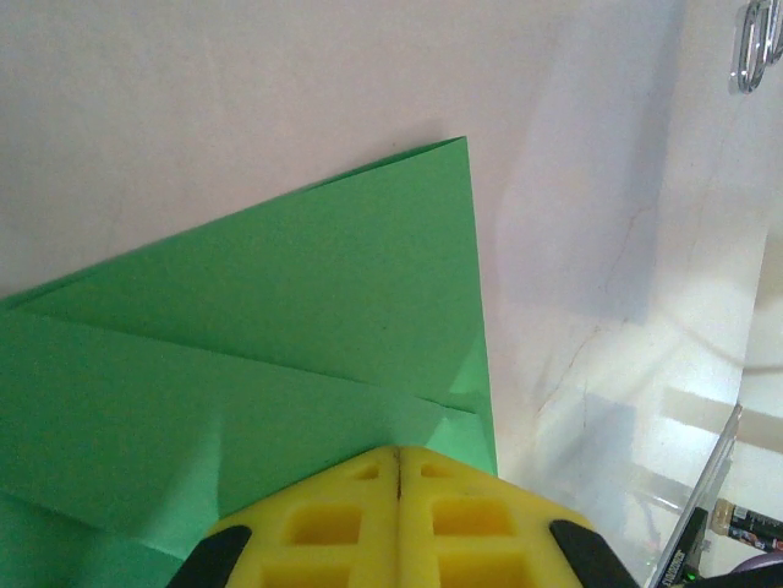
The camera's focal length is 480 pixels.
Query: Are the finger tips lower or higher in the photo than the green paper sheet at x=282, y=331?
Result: lower
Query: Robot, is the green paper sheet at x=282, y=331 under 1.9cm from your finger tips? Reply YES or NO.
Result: NO
